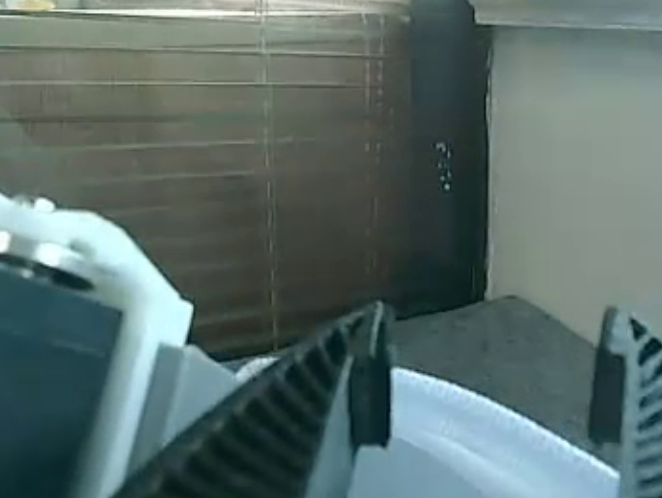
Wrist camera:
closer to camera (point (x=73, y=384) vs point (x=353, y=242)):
point (x=73, y=384)
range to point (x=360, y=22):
704 mm
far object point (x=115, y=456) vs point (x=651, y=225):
point (x=651, y=225)
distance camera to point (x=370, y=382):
116 mm
